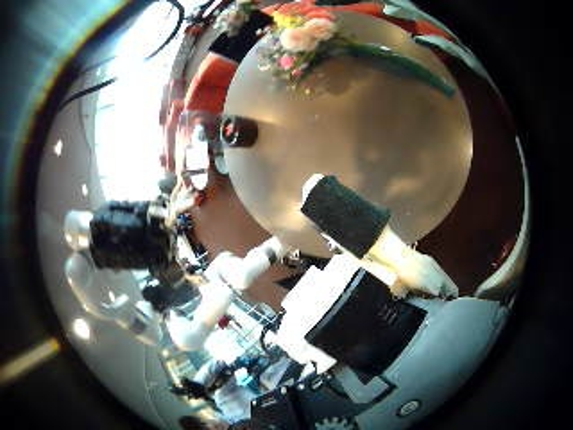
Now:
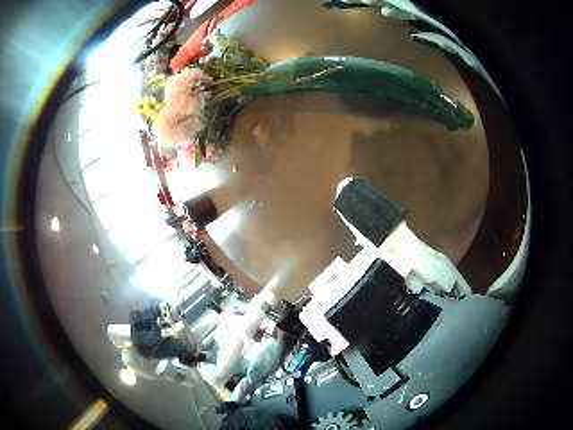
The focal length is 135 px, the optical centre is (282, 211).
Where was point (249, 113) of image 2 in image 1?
[336, 61]
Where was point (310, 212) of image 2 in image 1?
[367, 124]
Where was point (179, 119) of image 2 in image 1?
[309, 35]
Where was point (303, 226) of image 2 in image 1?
[358, 136]
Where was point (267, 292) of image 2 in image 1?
[274, 240]
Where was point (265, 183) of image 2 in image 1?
[334, 102]
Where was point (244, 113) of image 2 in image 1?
[331, 60]
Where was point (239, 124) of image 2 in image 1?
[324, 64]
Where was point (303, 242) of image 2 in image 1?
[354, 152]
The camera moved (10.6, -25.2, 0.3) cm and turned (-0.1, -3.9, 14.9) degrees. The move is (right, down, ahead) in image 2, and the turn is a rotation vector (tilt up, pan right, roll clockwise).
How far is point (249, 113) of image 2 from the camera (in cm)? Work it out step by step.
In image 1: (336, 61)
Lens distortion: too large to triangulate
Estimated depth ~ 20.1 cm
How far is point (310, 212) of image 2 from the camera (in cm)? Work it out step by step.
In image 1: (367, 124)
Lens distortion: too large to triangulate
Estimated depth ~ 23.1 cm
